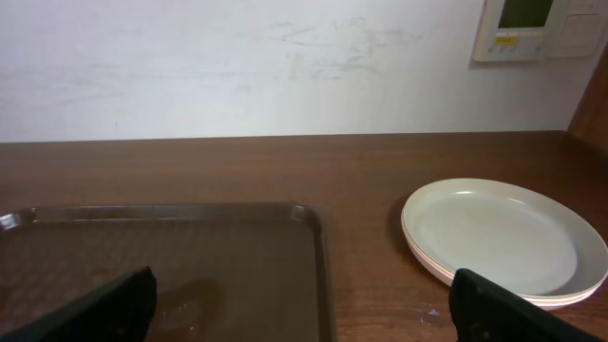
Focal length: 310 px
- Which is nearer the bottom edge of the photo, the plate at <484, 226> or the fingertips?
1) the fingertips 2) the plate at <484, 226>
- 1)
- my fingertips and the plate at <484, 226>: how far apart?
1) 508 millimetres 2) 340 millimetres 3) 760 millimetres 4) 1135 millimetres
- 2)
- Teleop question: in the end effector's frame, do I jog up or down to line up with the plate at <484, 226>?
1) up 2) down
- 2)
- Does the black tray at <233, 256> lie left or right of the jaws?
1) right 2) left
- 2)
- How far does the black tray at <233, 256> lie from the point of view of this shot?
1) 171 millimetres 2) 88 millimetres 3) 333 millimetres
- 3)
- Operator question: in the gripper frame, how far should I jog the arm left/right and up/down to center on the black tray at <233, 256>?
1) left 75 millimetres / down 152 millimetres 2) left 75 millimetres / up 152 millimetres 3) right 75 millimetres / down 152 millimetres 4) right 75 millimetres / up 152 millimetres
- 1)
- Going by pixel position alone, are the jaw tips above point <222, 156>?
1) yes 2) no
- 2)
